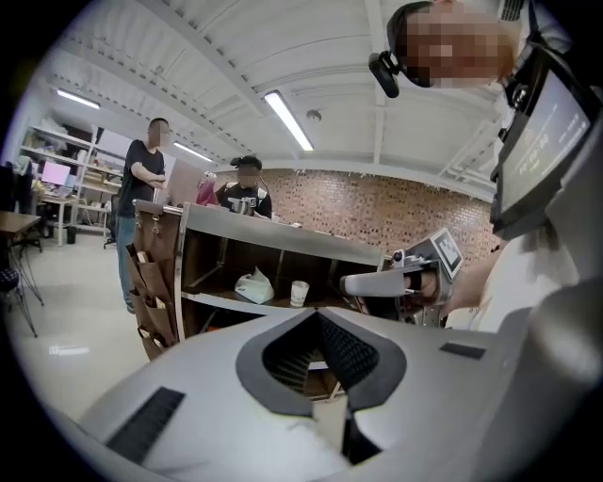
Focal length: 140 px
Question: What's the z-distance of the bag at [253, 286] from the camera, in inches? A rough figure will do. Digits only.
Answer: 19

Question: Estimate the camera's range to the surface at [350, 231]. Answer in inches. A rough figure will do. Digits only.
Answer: 86

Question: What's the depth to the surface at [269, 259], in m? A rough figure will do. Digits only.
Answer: 0.78

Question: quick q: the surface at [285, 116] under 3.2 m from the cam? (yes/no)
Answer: yes

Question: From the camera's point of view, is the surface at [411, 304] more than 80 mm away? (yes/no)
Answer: yes

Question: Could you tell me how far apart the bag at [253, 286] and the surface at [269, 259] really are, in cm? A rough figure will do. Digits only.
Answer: 31

